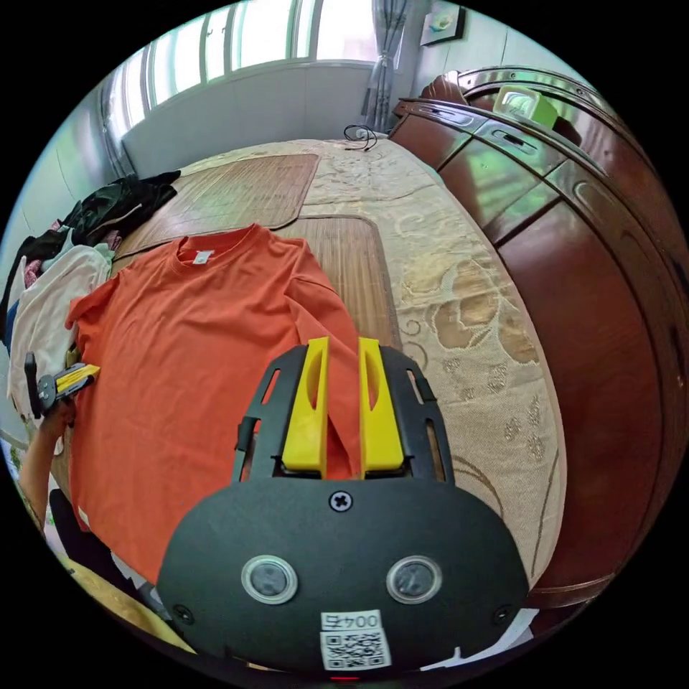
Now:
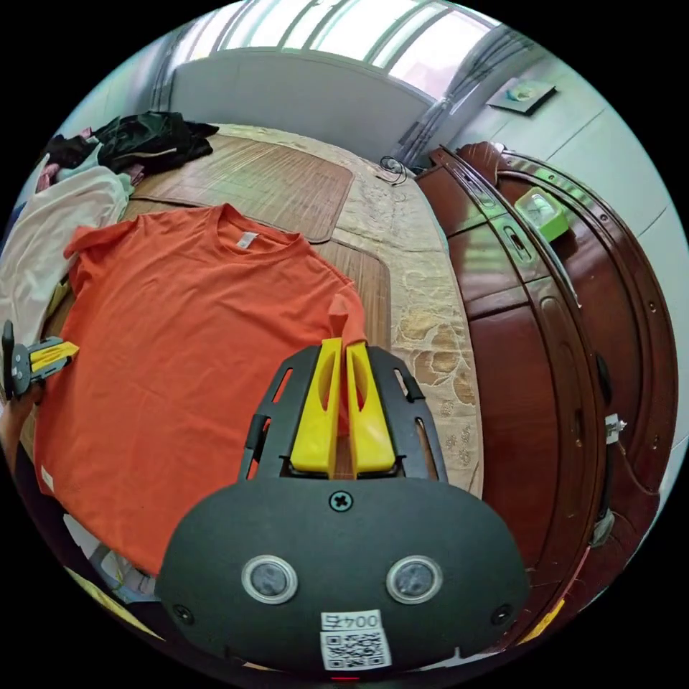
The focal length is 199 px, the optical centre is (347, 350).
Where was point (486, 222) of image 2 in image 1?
[472, 137]
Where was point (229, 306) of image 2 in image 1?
[192, 321]
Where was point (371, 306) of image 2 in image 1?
[358, 269]
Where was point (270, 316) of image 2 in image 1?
[233, 317]
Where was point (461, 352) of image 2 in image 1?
[498, 289]
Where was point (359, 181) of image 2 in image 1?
[327, 159]
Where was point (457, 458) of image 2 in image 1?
[525, 452]
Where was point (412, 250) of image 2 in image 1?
[399, 197]
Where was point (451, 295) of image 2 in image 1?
[461, 224]
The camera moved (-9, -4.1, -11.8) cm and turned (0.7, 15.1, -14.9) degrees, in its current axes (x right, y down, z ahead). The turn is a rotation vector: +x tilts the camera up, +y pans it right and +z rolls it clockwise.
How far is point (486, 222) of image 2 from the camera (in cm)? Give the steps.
In image 1: (472, 137)
Lens distortion: too large to triangulate
Depth by eye ~ 50.8 cm
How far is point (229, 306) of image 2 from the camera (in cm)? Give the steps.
In image 1: (192, 321)
Lens distortion: too large to triangulate
Depth by eye ~ 32.3 cm
